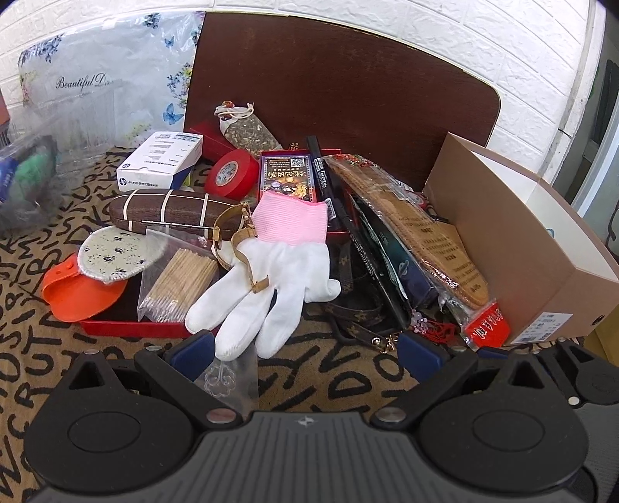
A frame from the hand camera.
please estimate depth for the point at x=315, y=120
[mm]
403 mm
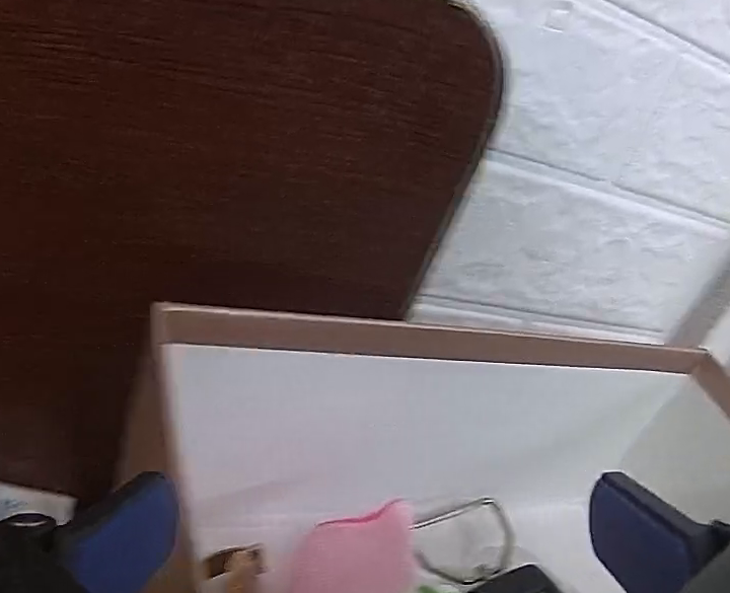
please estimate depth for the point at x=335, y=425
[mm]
277 mm
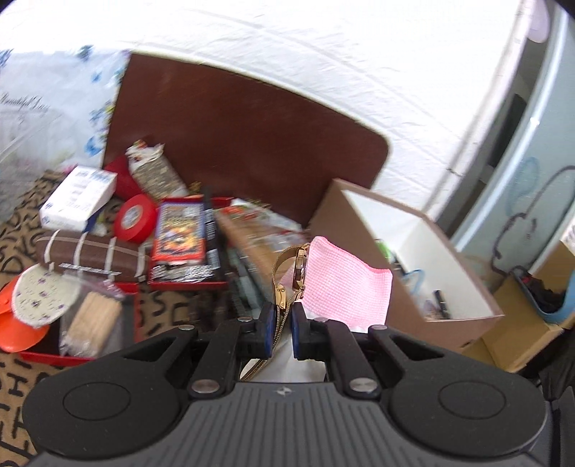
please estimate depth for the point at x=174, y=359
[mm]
70 mm
